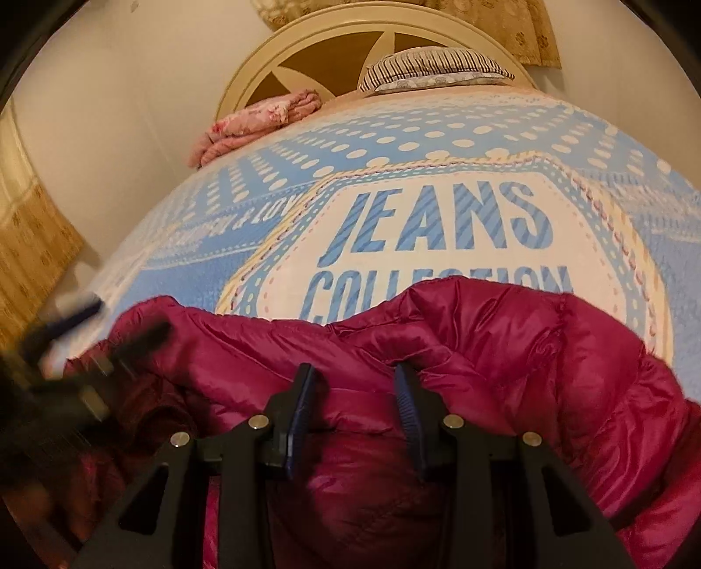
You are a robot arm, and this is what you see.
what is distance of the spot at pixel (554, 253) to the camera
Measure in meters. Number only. 0.136
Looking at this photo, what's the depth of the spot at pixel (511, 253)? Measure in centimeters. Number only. 14.9
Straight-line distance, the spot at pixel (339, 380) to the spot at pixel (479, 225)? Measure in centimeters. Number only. 14.5
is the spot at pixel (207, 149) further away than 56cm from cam yep
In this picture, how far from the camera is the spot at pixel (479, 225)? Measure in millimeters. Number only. 174
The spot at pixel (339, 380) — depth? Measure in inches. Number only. 4.4
